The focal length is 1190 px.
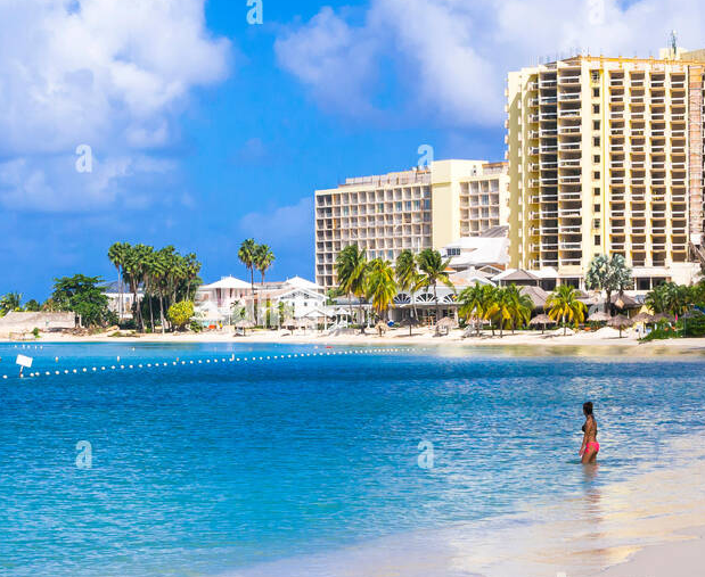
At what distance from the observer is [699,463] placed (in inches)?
1051

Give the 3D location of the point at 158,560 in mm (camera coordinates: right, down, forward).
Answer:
(-2893, 4077, 17449)

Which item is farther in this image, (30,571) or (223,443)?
(223,443)

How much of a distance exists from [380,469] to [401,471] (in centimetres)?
80

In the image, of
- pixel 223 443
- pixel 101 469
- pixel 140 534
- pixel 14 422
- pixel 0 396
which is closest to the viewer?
pixel 140 534

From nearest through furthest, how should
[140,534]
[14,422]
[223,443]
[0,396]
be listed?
1. [140,534]
2. [223,443]
3. [14,422]
4. [0,396]

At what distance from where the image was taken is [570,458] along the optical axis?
96.1 ft

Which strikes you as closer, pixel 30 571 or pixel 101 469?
pixel 30 571

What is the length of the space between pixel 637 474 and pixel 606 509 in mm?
5353

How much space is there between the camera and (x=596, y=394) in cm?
5437

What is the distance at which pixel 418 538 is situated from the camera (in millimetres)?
18610

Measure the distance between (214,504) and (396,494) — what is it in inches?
147

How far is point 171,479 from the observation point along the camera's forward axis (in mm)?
28105

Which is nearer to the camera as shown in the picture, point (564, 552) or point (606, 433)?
point (564, 552)

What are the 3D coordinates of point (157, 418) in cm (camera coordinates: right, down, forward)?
(-799, 533, 4815)

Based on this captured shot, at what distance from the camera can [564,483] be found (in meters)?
24.5

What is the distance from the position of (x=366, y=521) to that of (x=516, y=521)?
2686 millimetres

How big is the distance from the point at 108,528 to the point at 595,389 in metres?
40.3

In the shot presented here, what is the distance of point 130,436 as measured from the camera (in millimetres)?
40676

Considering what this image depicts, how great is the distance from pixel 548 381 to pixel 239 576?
5151 centimetres

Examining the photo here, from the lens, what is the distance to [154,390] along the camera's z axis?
67.8 m

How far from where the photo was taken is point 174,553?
18.1 m

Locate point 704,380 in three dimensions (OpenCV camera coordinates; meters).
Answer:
(17.52, 4.69, 61.01)
